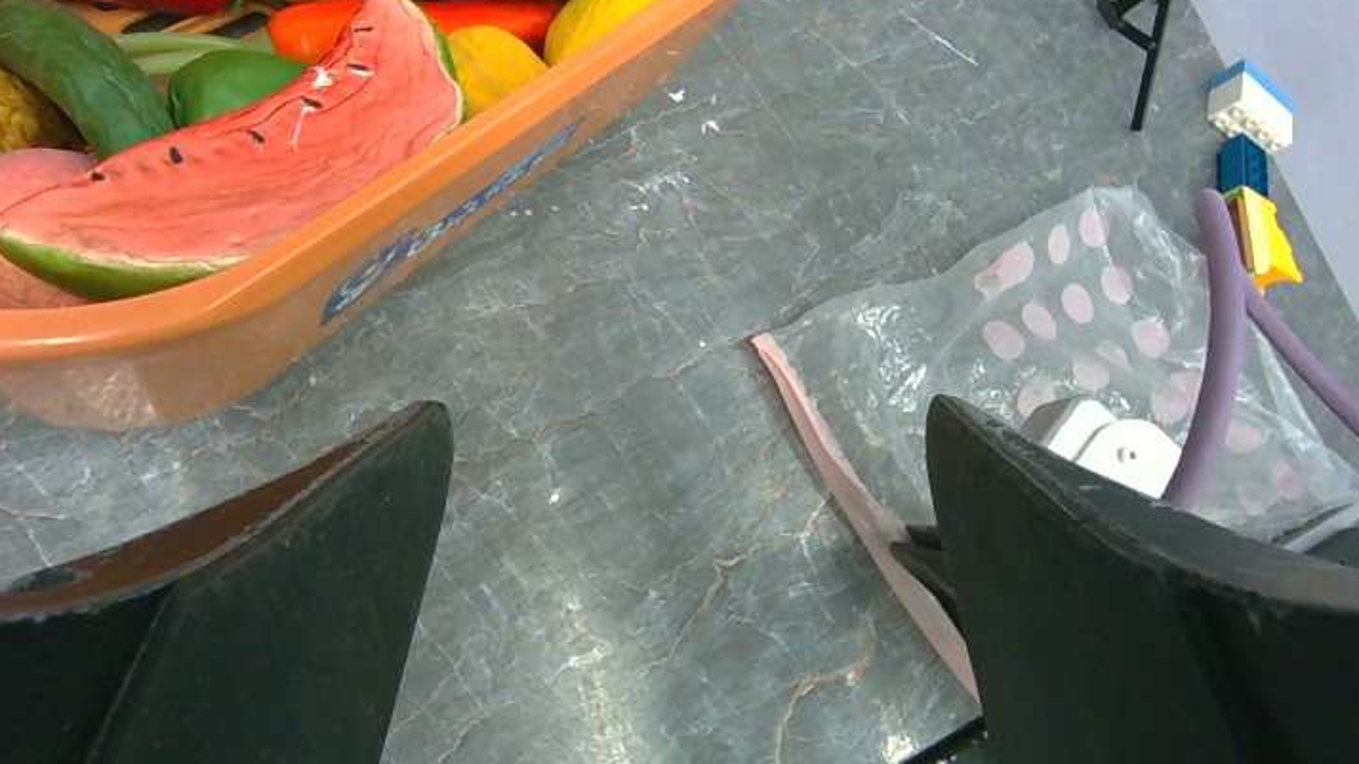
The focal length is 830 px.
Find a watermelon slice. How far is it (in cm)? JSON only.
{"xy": [220, 187], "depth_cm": 22.1}
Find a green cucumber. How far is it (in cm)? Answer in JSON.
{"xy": [18, 25], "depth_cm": 24.9}
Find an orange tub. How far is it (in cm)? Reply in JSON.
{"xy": [90, 355], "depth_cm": 15.0}
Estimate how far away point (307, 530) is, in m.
0.093
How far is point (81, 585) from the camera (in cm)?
7.0
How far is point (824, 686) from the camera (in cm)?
36.9
